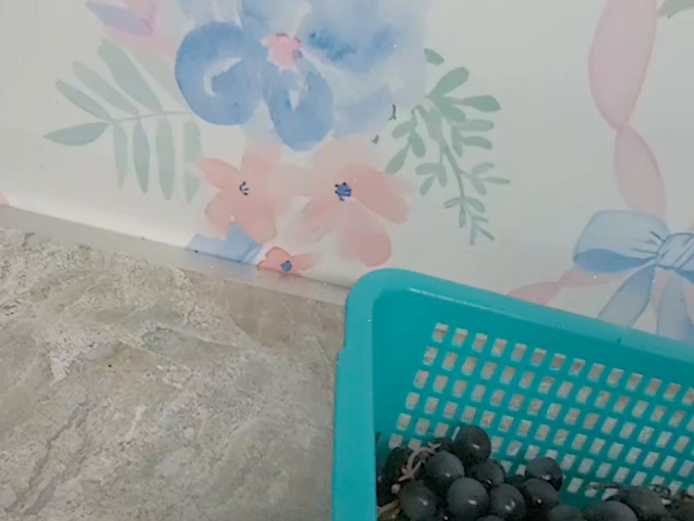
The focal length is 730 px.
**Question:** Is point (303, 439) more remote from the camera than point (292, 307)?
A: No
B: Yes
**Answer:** A

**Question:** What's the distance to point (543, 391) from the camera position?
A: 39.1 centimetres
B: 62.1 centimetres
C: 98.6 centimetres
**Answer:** A

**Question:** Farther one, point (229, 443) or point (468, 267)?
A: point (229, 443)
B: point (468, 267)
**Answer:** B

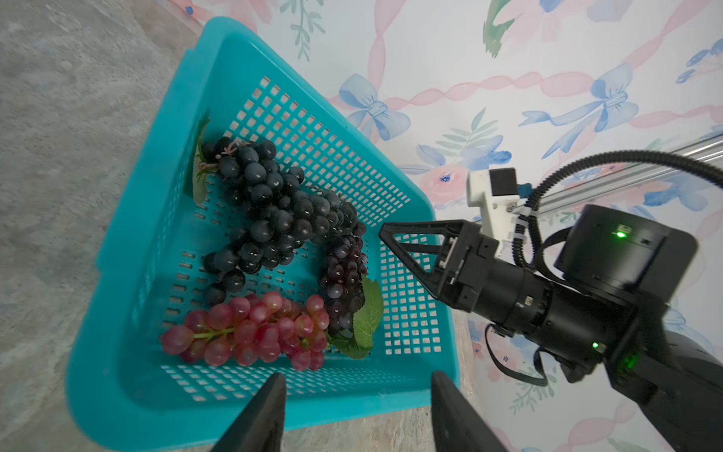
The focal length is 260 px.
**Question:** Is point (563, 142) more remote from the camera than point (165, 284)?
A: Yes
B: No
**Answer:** A

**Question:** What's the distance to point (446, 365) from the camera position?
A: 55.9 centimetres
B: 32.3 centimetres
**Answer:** B

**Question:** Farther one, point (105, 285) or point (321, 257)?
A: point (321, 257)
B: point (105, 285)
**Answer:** A

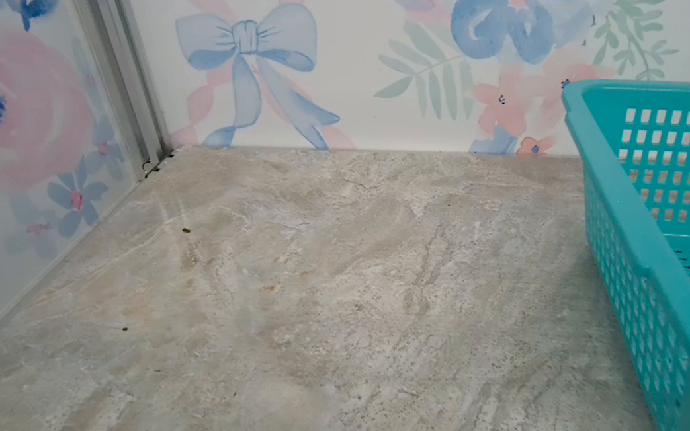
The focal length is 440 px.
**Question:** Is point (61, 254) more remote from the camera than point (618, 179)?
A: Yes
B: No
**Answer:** A

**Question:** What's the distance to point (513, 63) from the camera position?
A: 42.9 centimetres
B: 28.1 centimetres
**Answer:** A

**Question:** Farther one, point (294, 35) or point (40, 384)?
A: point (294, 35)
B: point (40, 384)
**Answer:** A

